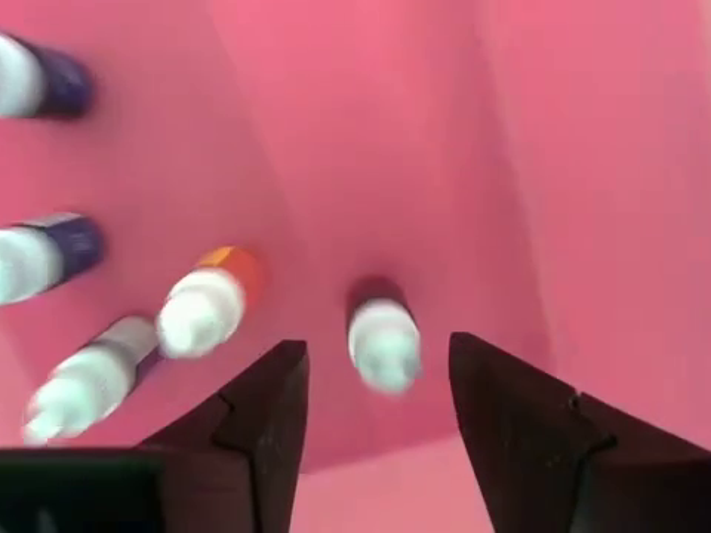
**Question:** If this image were rotated a full 360 degrees, on which side of the small white-capped bottle at x=14, y=261 would the white cap at x=382, y=330 be, left or right?
**Answer:** right

**Question:** For the small white-capped bottle at x=14, y=261 to have a larger x coordinate than the white cap at x=382, y=330, which way must the x-axis increase across the image: right or left?
**Answer:** left

